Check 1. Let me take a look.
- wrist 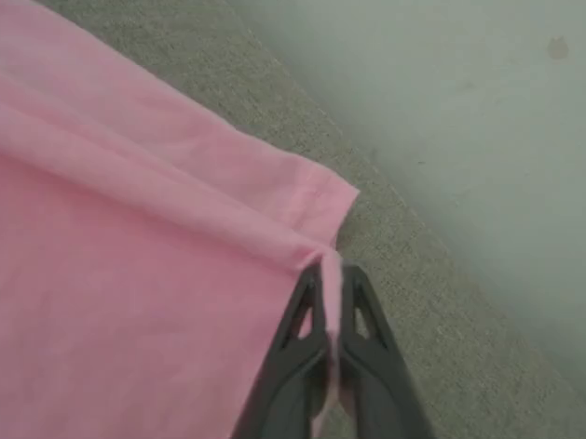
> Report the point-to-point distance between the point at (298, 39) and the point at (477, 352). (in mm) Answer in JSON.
{"answer_mm": 236}
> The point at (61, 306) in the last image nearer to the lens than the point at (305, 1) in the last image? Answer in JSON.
{"answer": true}
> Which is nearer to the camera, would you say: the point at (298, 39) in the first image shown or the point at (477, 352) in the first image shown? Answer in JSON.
{"answer": "point at (477, 352) in the first image shown"}
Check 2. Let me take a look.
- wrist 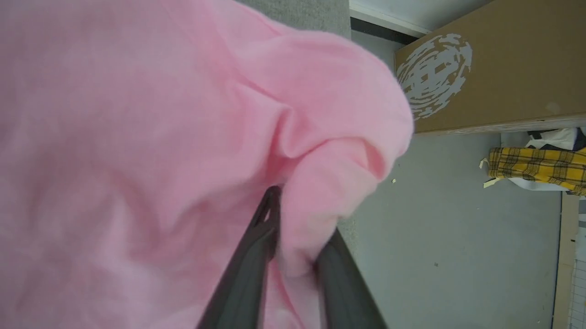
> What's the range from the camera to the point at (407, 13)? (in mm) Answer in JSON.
{"answer_mm": 580}
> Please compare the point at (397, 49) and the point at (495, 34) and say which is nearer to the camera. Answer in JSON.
{"answer": "point at (495, 34)"}
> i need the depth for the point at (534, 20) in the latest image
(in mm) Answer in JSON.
{"answer_mm": 369}
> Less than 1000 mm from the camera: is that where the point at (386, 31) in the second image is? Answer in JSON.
{"answer": true}
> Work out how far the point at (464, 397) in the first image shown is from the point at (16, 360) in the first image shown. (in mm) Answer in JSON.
{"answer_mm": 155}
